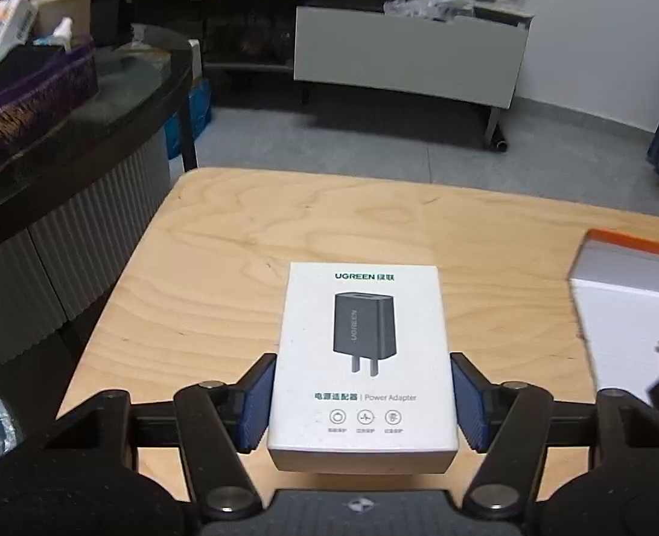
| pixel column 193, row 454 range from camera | 7 centimeters. |
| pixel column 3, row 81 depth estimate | 30 centimeters. |
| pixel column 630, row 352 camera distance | 26 centimeters. |
